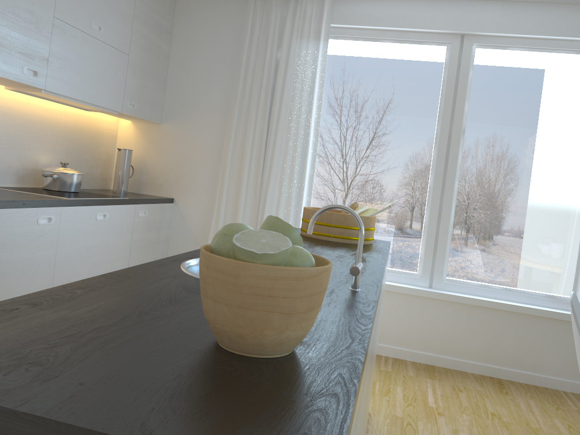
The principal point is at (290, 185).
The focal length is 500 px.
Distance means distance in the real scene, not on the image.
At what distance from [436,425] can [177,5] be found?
11.8 feet

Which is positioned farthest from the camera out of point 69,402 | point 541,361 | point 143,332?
point 541,361

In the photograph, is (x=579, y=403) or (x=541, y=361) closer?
(x=579, y=403)

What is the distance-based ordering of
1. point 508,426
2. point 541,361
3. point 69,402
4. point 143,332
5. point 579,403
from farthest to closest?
point 541,361 > point 579,403 > point 508,426 > point 143,332 > point 69,402

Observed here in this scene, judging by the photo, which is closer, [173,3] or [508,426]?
[508,426]

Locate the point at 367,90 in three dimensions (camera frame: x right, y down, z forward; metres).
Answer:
(0.61, -0.75, 3.93)

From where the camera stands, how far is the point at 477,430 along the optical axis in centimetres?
271

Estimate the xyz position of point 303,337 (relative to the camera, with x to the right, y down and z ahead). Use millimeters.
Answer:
(20, 226, 746)

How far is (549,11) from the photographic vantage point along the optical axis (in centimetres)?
357

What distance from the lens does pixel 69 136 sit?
3.68 meters

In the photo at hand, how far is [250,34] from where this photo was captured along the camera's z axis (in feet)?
13.1

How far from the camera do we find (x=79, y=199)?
9.74ft

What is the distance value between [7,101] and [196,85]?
1464 millimetres

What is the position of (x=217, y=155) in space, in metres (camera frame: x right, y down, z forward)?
(-0.59, -0.25, 4.09)

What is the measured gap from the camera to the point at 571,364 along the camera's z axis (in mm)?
3490

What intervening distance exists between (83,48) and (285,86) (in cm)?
147

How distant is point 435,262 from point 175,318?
10.5ft

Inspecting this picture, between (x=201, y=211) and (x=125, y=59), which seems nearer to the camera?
(x=125, y=59)

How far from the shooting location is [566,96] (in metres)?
3.62

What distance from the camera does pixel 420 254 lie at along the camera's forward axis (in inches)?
150

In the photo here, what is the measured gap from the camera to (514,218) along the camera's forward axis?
12.1 feet

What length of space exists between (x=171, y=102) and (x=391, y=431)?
2.94 metres

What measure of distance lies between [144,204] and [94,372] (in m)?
3.20
